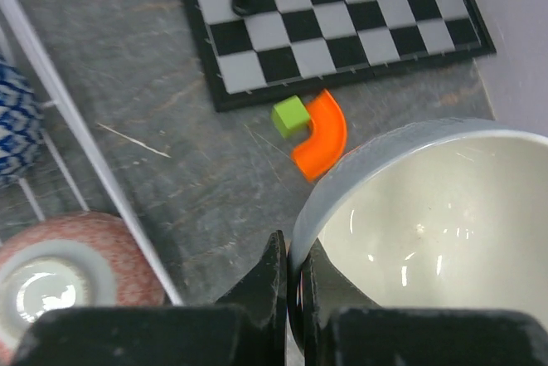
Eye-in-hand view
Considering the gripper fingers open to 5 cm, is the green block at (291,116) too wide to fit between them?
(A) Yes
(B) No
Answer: (B)
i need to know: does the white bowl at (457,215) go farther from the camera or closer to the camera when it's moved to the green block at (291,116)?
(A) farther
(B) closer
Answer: (A)
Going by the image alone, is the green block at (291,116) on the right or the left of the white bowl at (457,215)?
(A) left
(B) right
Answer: (A)
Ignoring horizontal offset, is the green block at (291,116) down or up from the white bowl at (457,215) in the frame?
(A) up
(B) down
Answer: (A)
